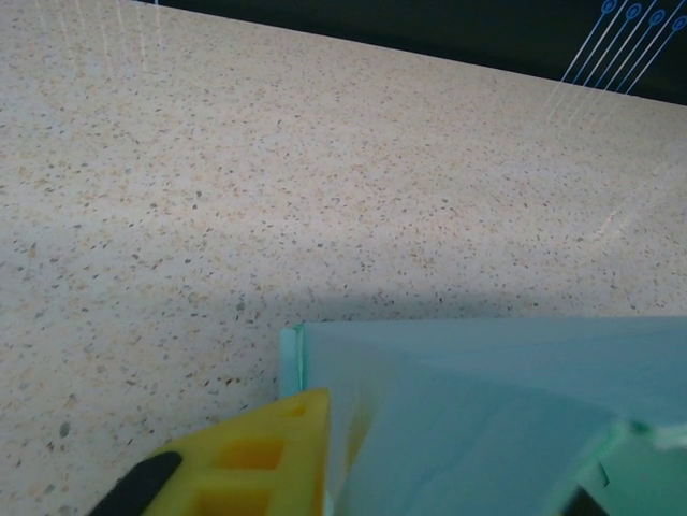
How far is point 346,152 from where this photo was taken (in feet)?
1.04

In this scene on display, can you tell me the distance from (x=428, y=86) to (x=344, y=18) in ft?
0.43

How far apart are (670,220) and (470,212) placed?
0.674ft

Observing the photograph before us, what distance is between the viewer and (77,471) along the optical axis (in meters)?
0.15

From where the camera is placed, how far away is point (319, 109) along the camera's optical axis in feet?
1.14

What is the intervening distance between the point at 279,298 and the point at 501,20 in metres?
0.46

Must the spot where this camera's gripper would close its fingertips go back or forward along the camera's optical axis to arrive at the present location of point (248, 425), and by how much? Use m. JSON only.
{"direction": "back", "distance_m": 0.020}

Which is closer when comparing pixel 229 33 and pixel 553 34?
pixel 229 33

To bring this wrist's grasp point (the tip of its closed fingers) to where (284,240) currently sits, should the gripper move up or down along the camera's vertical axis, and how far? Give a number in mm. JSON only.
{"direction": "up", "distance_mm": 44}

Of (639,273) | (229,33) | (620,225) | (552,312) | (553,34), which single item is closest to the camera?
(552,312)

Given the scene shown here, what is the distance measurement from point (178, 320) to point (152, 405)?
4.1cm

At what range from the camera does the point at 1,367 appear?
0.17 meters

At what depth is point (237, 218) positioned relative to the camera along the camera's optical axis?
247 mm

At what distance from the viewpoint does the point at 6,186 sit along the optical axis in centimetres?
22.2

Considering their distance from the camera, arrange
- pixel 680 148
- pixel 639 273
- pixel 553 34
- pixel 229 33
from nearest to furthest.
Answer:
pixel 639 273
pixel 229 33
pixel 680 148
pixel 553 34

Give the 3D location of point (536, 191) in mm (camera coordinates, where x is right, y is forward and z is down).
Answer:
(160, 344, -54)

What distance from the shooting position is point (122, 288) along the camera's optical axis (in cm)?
20.0

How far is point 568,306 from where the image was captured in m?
0.26

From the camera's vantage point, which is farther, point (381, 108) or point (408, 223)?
point (381, 108)

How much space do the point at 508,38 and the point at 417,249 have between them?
0.39 metres

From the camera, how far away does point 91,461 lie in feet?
0.50

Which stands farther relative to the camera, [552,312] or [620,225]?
[620,225]

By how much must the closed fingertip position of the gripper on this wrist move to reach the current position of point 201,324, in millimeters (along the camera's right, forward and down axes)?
(-69, 104, -3)

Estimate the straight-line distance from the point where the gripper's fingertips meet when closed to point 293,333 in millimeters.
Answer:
110

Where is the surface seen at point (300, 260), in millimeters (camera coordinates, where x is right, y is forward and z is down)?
(-25, 237, 2)

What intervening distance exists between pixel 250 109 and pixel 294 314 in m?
0.19

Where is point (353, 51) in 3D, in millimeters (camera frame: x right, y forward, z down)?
(11, 442, -219)
